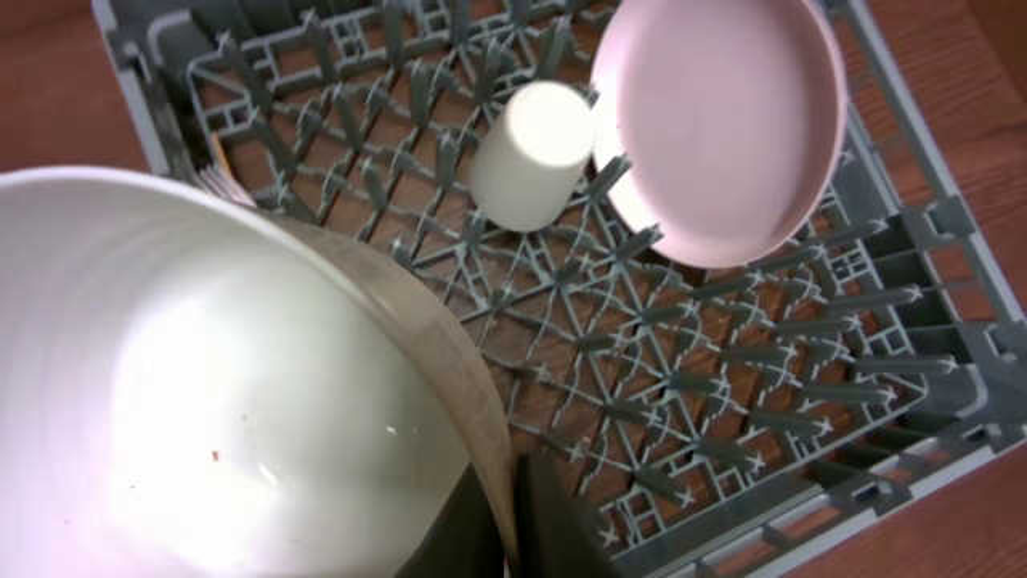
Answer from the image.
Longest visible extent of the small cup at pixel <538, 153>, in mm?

104 mm

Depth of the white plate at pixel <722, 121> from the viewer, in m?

0.329 m

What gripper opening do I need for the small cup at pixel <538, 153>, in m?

0.064 m

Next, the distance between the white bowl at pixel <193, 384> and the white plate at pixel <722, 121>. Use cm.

32.1 cm

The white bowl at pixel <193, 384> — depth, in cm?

12.8 cm

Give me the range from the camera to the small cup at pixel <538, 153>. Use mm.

305 mm

